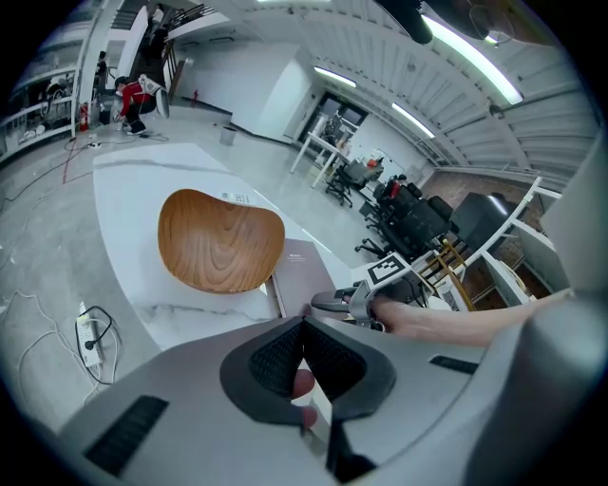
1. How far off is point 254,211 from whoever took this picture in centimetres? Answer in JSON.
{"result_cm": 30.2}
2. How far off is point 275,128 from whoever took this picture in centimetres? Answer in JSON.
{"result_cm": 349.6}
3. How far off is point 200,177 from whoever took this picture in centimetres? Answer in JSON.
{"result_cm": 39.2}
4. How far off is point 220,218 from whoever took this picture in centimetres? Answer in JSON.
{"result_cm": 26.8}
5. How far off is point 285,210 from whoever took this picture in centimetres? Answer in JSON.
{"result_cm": 147.5}
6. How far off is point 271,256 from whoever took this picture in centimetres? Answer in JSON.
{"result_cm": 27.7}
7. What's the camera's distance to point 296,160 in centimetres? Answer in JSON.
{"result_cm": 226.8}
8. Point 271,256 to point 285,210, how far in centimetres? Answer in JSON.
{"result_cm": 127.2}
